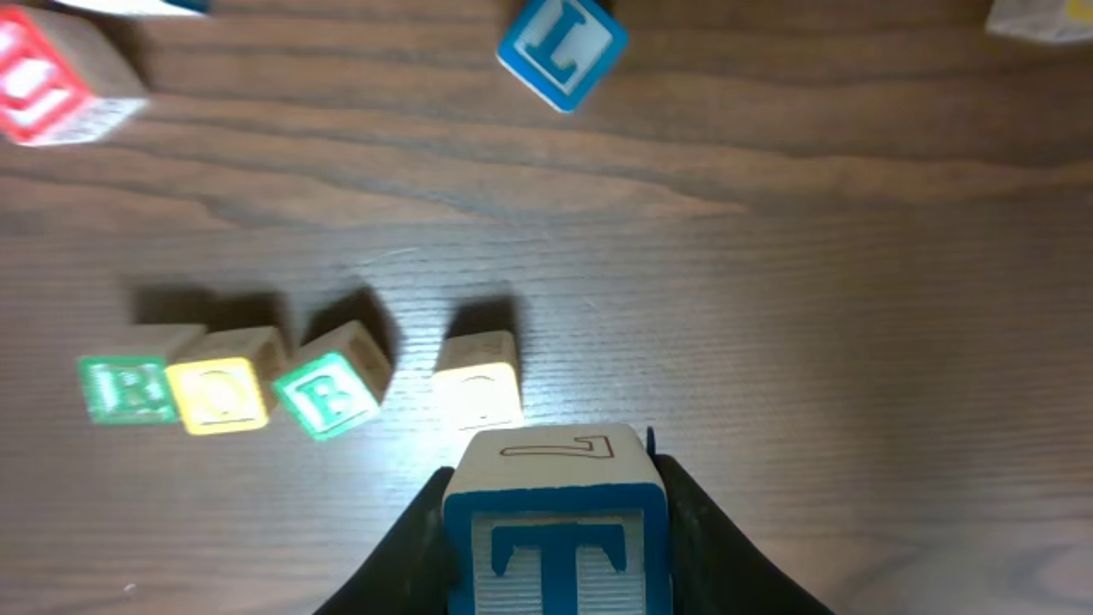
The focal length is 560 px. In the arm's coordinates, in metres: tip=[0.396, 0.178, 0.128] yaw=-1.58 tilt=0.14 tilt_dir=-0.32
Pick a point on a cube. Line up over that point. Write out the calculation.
Cube: at (123, 369)
Spot straight below the gripper: (540, 508)
Offset right in the picture ≈ -0.147 m
Offset up in the picture ≈ -0.020 m (measured parallel to the ground, though from here the point appears above the landing spot)
Picture right, in the arm's axes = (cos(yaw), sin(yaw)) = (cos(-1.58), sin(-1.58)) = (-0.009, -1.000)
Picture up, in the arm's axes = (-sin(yaw), cos(yaw)) = (1.000, -0.009)
Move = offset right × picture right + offset up × picture up = -0.147 × (-0.009, -1.000) + (-0.020) × (1.000, -0.009) = (-0.019, 0.147) m
Goal = tip + move = (0.396, 0.178) + (-0.019, 0.147) = (0.377, 0.325) m
Length of the move = √((-0.019)² + 0.147²) = 0.148 m
Lined up already (within 0.02 m)? 0.148 ≥ 0.02, so no
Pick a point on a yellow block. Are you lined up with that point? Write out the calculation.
Yellow block: at (214, 385)
Spot straight below the gripper: (540, 508)
Offset right in the picture ≈ -0.115 m
Offset up in the picture ≈ -0.027 m (measured parallel to the ground, though from here the point appears above the landing spot)
Picture right, in the arm's axes = (cos(yaw), sin(yaw)) = (cos(-1.58), sin(-1.58)) = (-0.009, -1.000)
Picture up, in the arm's axes = (-sin(yaw), cos(yaw)) = (1.000, -0.009)
Move = offset right × picture right + offset up × picture up = -0.115 × (-0.009, -1.000) + (-0.027) × (1.000, -0.009) = (-0.026, 0.115) m
Goal = tip + move = (0.396, 0.178) + (-0.026, 0.115) = (0.370, 0.293) m
Length of the move = √((-0.026)² + 0.115²) = 0.118 m
Lined up (within 0.02 m)? 0.118 ≥ 0.02, so no
